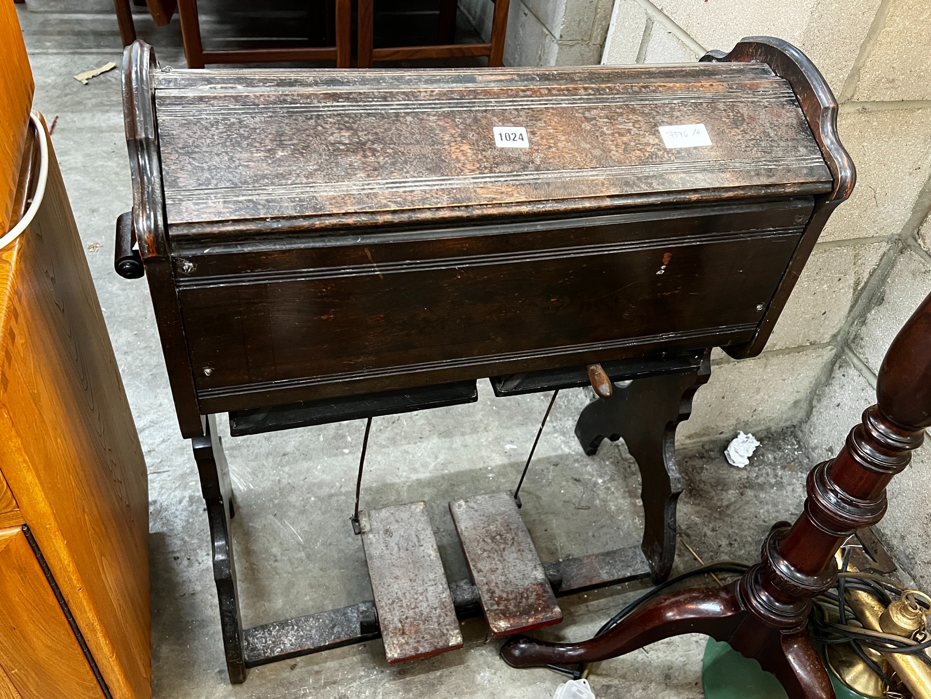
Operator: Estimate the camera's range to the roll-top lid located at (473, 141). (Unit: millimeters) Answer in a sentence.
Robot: Looking through the camera, the roll-top lid located at (473, 141) is about 1328 millimeters away.
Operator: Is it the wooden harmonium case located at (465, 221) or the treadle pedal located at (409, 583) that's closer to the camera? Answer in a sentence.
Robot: In this photo, of the wooden harmonium case located at (465, 221) and the treadle pedal located at (409, 583), the one closer to the camera is the wooden harmonium case.
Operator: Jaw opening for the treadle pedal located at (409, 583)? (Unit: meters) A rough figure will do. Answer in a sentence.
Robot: In reality, the treadle pedal located at (409, 583) is 0.11 meters wide.
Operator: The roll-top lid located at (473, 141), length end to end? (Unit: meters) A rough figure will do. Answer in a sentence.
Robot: A ruler laid along the roll-top lid located at (473, 141) would read about 0.74 meters.
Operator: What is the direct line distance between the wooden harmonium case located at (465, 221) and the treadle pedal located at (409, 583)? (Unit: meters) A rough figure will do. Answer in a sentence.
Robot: The direct distance between the wooden harmonium case located at (465, 221) and the treadle pedal located at (409, 583) works out to 0.66 meters.
